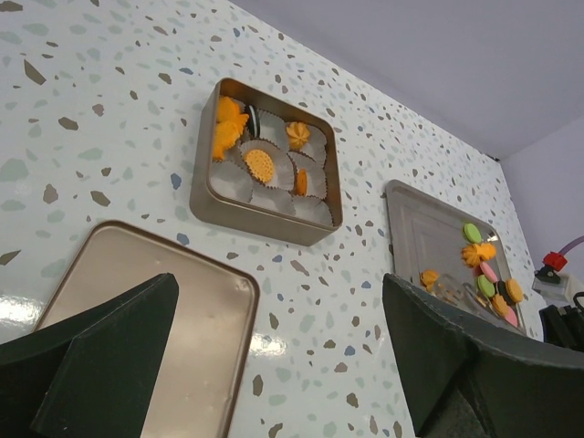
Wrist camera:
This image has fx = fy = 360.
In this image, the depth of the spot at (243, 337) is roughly 38 centimetres.
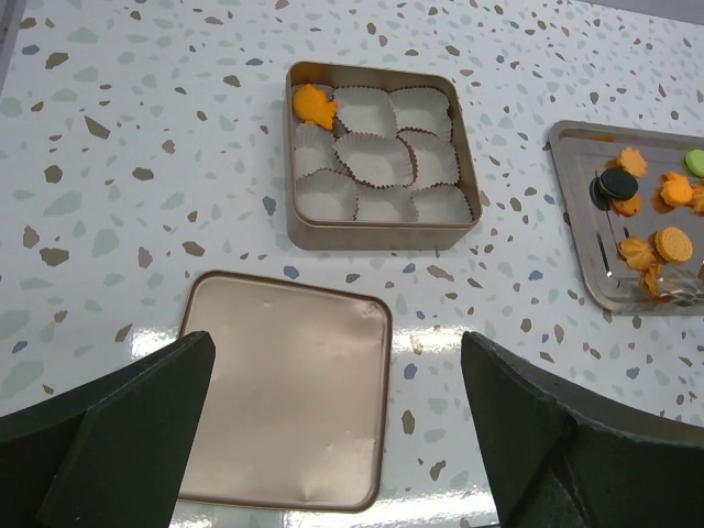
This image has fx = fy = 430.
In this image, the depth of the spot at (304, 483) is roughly 35 centimetres.
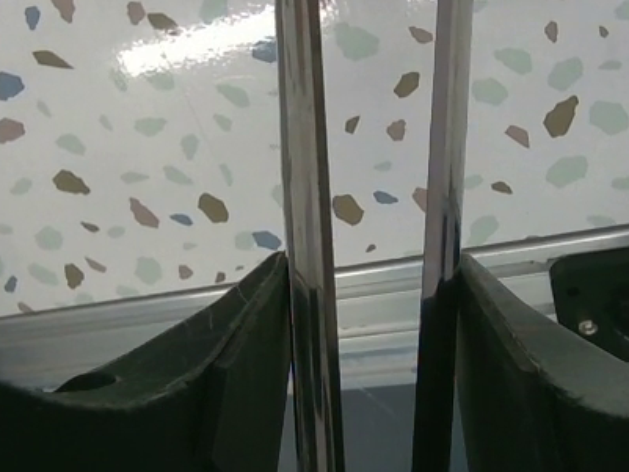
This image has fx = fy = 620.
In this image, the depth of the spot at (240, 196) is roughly 32 centimetres.
